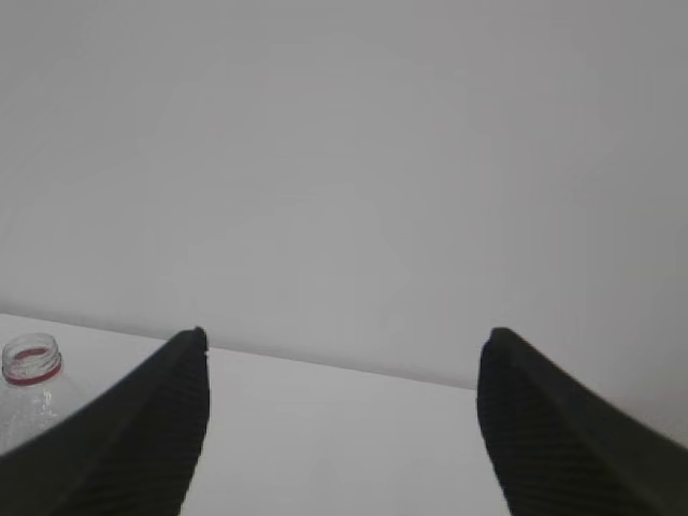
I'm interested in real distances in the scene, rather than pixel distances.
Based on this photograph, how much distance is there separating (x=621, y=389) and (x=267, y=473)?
43.7 cm

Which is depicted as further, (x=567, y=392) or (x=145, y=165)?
(x=145, y=165)

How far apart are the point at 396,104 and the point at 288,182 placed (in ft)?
0.483

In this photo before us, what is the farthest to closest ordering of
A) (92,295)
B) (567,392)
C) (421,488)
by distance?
1. (92,295)
2. (421,488)
3. (567,392)

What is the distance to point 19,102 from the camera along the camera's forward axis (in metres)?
0.594

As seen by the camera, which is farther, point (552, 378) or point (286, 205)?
point (286, 205)

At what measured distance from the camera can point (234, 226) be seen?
2.063 ft

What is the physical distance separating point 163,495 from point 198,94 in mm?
530

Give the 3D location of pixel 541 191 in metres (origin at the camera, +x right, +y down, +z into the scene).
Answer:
(0.206, -0.050, 0.561)

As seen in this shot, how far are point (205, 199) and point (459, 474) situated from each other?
0.404 meters

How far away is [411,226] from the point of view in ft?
1.960

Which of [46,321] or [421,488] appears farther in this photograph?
[46,321]

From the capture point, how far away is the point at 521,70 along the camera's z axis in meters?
0.513

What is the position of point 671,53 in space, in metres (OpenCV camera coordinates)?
(0.300, -0.171, 0.490)

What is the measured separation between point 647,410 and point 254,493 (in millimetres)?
487

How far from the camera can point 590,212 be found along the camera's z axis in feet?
1.847

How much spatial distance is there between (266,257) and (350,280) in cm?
10.7

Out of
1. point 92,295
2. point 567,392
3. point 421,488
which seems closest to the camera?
point 567,392

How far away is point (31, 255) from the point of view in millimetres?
685

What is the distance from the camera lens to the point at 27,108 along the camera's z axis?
0.596 meters

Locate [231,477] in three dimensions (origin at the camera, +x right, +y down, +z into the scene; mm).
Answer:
(-109, 228, 506)

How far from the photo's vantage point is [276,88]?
1.806ft

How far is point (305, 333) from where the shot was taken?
2.240 ft
